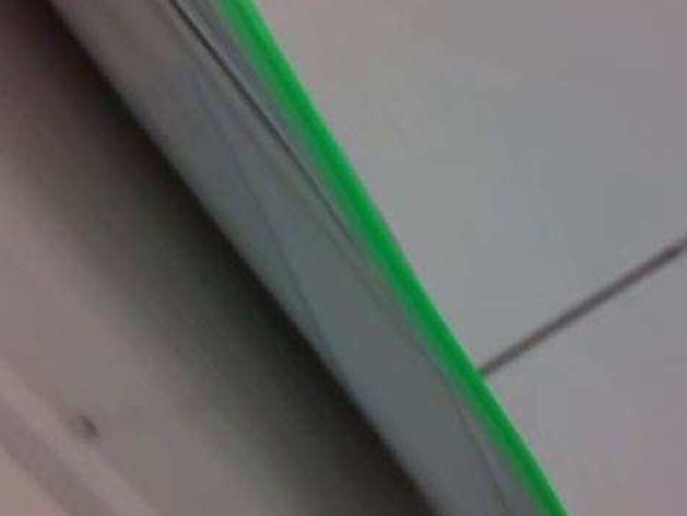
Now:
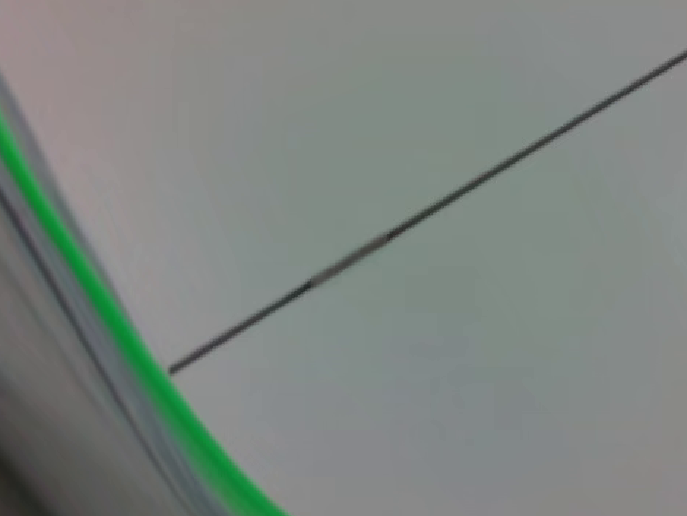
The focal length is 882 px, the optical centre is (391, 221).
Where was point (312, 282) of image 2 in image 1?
[671, 254]
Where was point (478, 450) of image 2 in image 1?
out of view
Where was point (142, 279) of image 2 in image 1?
[494, 260]
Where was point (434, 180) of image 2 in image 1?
out of view
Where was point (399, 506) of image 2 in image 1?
out of view
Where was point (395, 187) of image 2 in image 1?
out of view
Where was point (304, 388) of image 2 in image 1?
[674, 365]
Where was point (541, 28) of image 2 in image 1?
out of view
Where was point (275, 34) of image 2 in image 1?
out of view
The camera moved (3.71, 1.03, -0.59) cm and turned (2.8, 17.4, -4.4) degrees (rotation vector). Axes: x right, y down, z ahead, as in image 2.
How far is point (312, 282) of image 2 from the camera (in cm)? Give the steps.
Match in image 1: (671, 254)
Lens distortion: small
Corrected for the turn = (671, 254) rotated by (-2.8, -17.4, 4.4) degrees = (390, 305)
Disparity in x = 390 - 312 = 78 px
Pixels from centre = 390 - 391 = -1 px
Depth = (focal length * move right - pixels from centre * move ahead) / disparity = (882 * 3.71 - (-1) * (-0.59)) / 78 = (3272.22 - 0.59) / 78 = 3271.63 / 78 = 41.9 cm
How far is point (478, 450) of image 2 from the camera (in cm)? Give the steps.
Match in image 1: out of view, so can't triangulate
Depth ~ 40.8 cm
